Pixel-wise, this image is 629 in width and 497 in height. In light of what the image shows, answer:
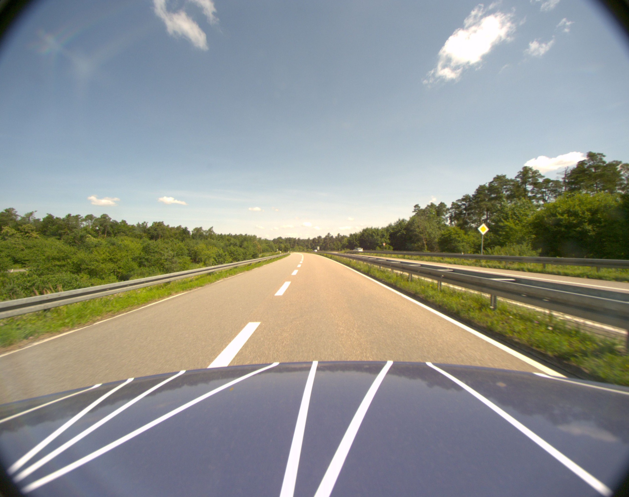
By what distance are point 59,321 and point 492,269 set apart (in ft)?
59.2

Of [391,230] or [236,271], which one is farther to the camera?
[391,230]

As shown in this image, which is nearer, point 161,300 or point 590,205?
point 161,300

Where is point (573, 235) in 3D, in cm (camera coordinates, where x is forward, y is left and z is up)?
(2275, -2651, 164)

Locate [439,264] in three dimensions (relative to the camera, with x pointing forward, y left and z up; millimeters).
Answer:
(17612, -9828, -1075)

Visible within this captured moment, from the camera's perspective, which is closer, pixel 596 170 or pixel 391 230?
pixel 596 170

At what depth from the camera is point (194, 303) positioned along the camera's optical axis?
7.34 meters

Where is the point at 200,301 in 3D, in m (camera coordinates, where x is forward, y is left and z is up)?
(7.75, 4.05, -1.76)

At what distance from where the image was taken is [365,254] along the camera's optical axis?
41494mm

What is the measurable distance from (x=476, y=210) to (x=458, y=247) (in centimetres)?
3901

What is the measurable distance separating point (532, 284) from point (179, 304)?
12796 mm

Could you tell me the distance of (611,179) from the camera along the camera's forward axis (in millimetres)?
37427

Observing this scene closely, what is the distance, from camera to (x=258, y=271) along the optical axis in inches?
686

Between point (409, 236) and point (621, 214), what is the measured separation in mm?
46698

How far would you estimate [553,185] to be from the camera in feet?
186

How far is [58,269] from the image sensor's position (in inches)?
1238

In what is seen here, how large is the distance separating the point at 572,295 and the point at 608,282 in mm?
3207

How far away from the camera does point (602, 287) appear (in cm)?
733

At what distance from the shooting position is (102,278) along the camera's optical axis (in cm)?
3670

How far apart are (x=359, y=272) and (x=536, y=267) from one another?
8870 millimetres

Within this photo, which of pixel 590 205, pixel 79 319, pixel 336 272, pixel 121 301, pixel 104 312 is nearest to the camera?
pixel 79 319

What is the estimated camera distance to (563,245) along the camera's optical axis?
2421 cm

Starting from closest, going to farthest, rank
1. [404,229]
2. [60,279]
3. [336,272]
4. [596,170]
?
[336,272], [60,279], [596,170], [404,229]
